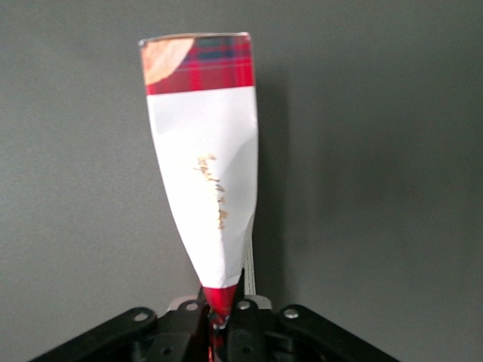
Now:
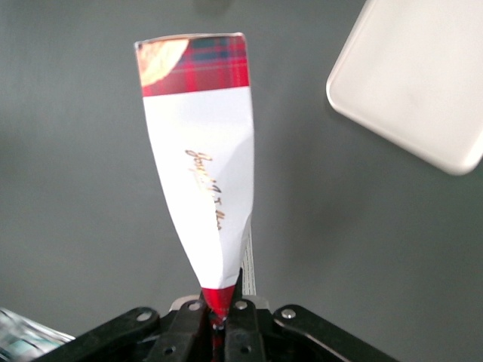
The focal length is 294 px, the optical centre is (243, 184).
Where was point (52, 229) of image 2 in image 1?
out of view
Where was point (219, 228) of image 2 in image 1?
moved
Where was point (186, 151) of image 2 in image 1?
moved
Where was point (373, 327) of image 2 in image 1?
out of view
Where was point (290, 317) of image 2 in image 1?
on the gripper
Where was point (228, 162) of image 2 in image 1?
moved
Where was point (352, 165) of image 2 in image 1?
[350, 57]
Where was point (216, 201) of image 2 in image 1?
moved
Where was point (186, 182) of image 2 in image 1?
moved
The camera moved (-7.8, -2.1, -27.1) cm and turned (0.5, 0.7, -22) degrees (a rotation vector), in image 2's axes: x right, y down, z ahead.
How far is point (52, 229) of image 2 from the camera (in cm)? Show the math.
Match in image 1: out of view, so can't triangulate
Estimated depth ≈ 48.9 cm
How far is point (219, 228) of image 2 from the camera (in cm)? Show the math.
Match in image 1: it moved, so can't triangulate
Estimated depth ≈ 12.6 cm
